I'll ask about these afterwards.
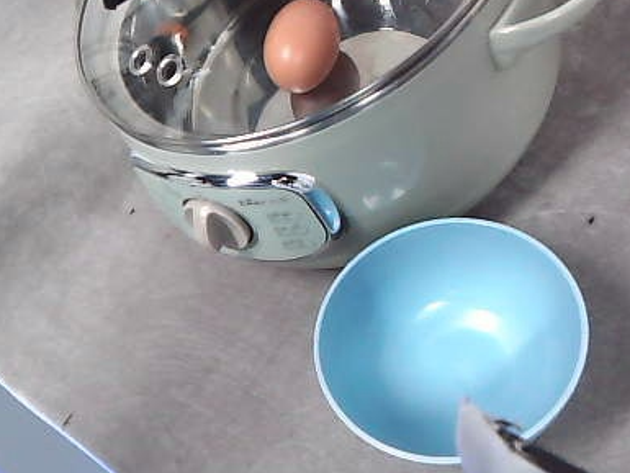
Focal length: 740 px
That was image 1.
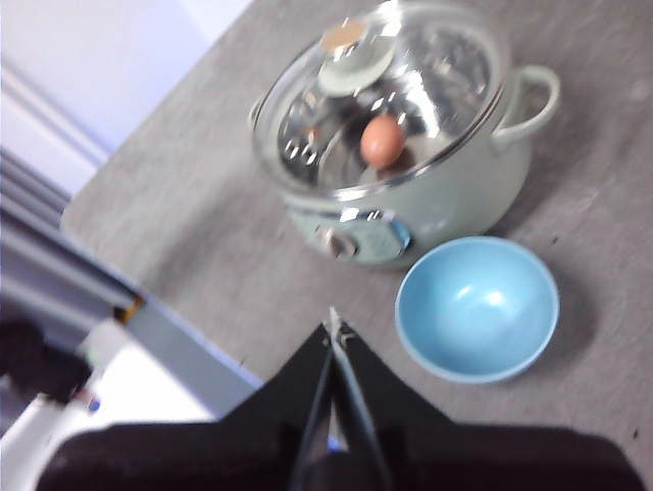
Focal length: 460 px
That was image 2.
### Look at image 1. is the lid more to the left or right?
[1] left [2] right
[1]

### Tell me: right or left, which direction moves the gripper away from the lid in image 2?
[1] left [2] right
[1]

